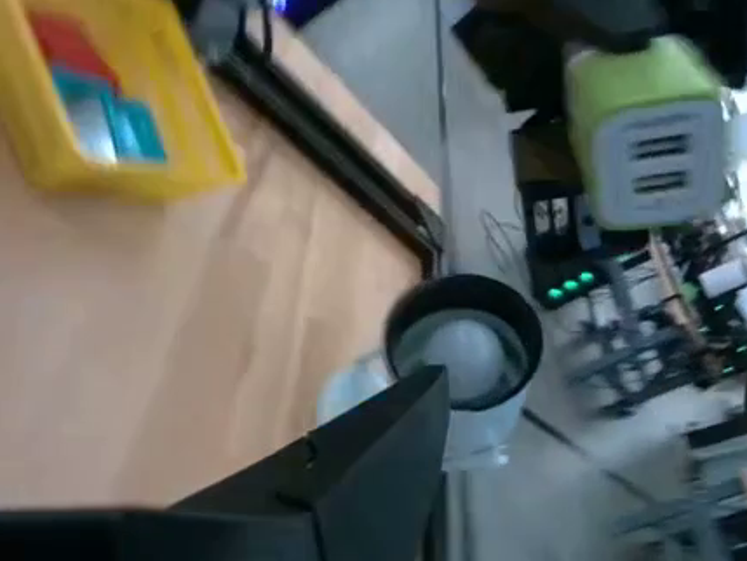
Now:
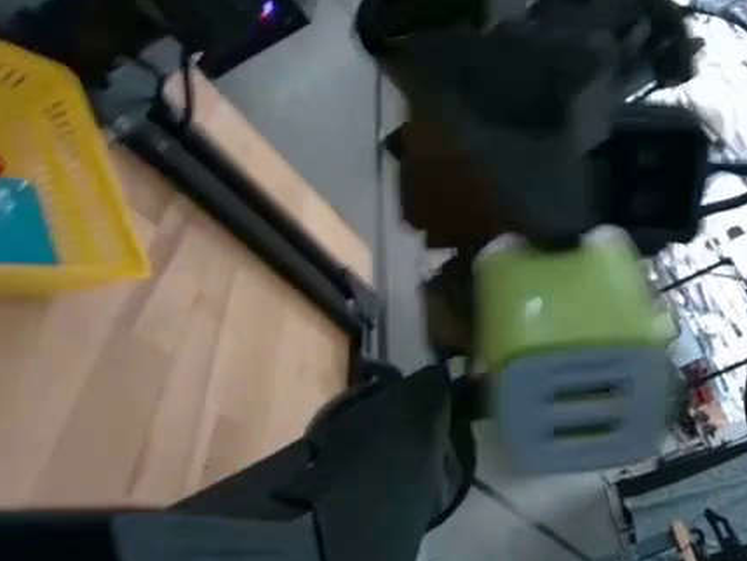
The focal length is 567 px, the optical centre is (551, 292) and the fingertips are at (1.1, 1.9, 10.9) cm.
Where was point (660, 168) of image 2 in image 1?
[715, 12]
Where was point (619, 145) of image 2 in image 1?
out of view
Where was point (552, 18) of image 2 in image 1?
out of view
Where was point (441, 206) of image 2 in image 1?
[519, 72]
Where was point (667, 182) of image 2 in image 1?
[722, 26]
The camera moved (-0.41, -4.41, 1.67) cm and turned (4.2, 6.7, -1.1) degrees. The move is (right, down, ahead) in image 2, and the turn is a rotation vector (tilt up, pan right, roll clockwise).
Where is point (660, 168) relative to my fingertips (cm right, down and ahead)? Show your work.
Same point in image 1: (715, 12)
Lens distortion: small
With the camera's turn undone = (715, 12) rotated by (-4.2, -6.7, 1.1) degrees = (646, 71)
Parallax in y = 71 - 168 = -97 px
Pixels from centre = 71 - 292 = -221 px
Depth = (focal length × move down - pixels from centre × move ahead) / parallax = (567 × (-4.41) - (-221) × 1.67) / (-97) = (-2500.47 - (-369.07)) / (-97) = -2131.4 / (-97) = 22.0 cm
Right of the camera = (x - centre x) × depth / focal length = (660 - 551) × 22.0 / 567 = 4.2 cm
Down from the camera = (y - centre y) × depth / focal length = (168 - 292) × 22.0 / 567 = -4.8 cm
From the fingertips = (right, down, depth) - fingertips = (4.2, -4.8, 22.0) - (1.1, 1.9, 10.9) = (3.1, -6.7, 11.1) cm
If I closed now, would that point be between the fingertips? no
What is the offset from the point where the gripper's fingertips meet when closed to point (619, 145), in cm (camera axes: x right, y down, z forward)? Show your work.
Same point in image 1: out of view, so can't triangulate
Depth by eye ≈ 21.3 cm
Right of the camera = (x - centre x) × depth / focal length = (619 - 551) × 21.3 / 567 = 2.6 cm
Down from the camera = (y - centre y) × depth / focal length = (145 - 292) × 21.3 / 567 = -5.5 cm
From the fingertips = (right, down, depth) - fingertips = (2.6, -5.5, 21.3) - (1.1, 1.9, 10.9) = (1.5, -7.4, 10.4) cm
If I closed now, would that point be between the fingertips? no
